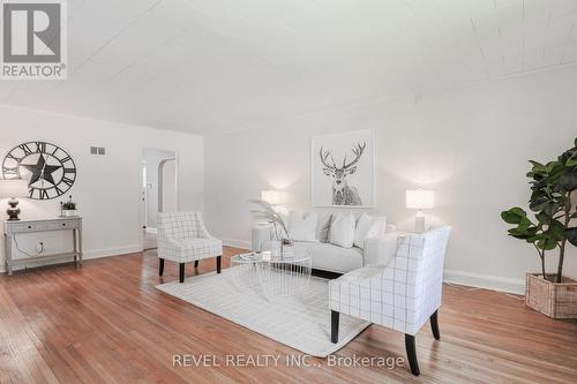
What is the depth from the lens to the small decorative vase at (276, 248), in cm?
344.1
